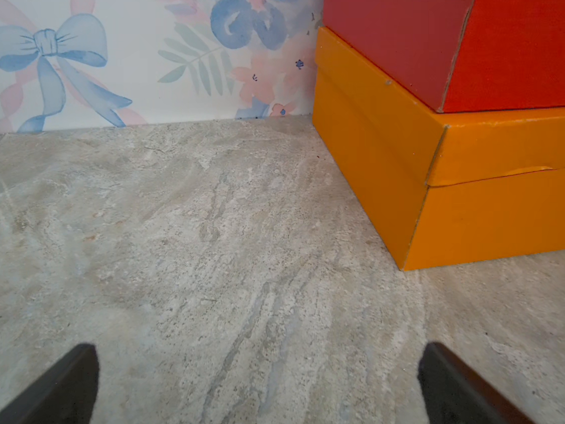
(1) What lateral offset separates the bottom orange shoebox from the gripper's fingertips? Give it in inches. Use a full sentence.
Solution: To be in line with the bottom orange shoebox, the fingertips should slide 5.4 in to the right.
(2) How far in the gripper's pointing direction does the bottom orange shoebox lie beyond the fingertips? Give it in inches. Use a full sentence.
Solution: Ignoring sideways offset, the bottom orange shoebox is ahead of the fingertips along the approach axis by 5.0 in.
